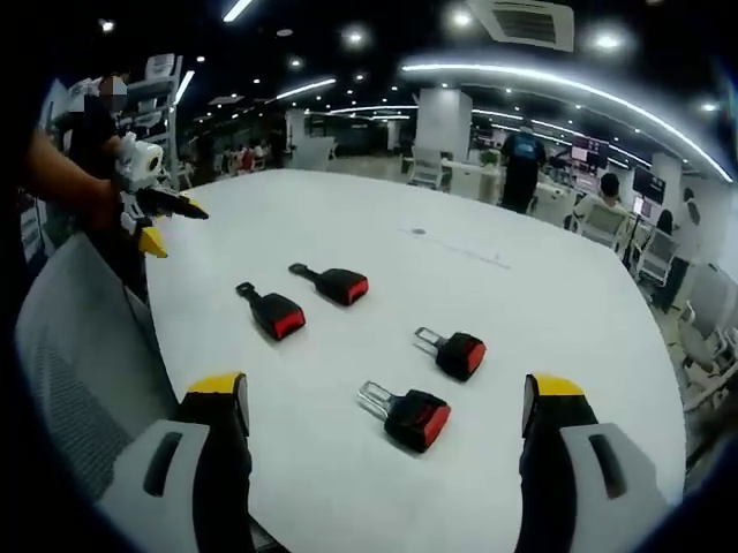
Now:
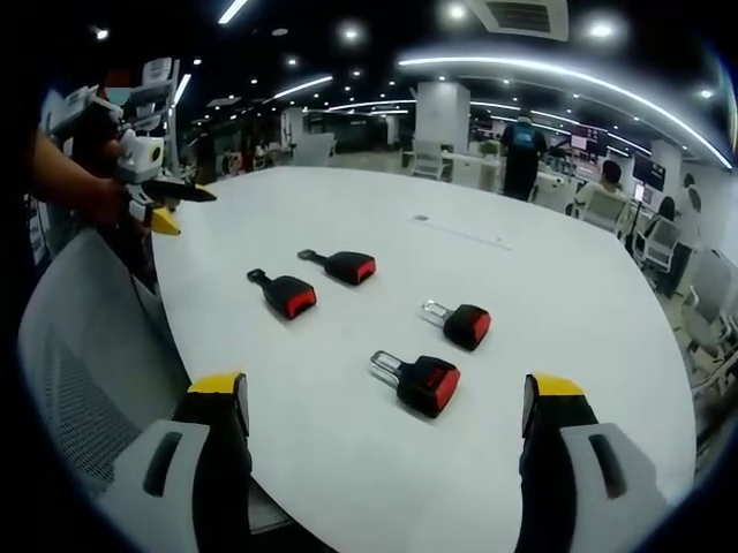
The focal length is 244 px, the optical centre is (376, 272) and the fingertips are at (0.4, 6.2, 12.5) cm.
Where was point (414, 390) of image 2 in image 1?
[402, 426]
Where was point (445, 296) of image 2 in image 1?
[439, 323]
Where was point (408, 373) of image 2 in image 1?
[397, 408]
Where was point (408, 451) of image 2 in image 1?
[396, 485]
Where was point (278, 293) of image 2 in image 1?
[266, 312]
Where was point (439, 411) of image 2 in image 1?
[427, 447]
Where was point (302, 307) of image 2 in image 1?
[290, 328]
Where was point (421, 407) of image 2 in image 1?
[409, 442]
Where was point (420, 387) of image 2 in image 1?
[408, 424]
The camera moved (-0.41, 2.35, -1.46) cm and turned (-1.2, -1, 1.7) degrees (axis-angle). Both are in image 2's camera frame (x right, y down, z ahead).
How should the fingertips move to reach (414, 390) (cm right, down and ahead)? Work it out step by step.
Match in image 1: (402, 426)
Lens distortion: too large to triangulate
Estimated depth ≈ 19.1 cm
Right of the camera ≈ 3.3 cm
Down from the camera ≈ 10.2 cm
Offset = (right, down, depth) − fingertips = (3.3, 10.2, 19.1) − (0.4, 6.2, 12.5) = (2.9, 4.0, 6.6) cm
If I closed now, would that point be between the fingertips? no
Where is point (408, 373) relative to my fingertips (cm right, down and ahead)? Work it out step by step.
Match in image 1: (397, 408)
Lens distortion: too large to triangulate
Estimated depth ≈ 20.7 cm
Right of the camera ≈ 2.9 cm
Down from the camera ≈ 9.2 cm
Offset = (right, down, depth) − fingertips = (2.9, 9.2, 20.7) − (0.4, 6.2, 12.5) = (2.5, 3.0, 8.2) cm
If I closed now, would that point be between the fingertips? no
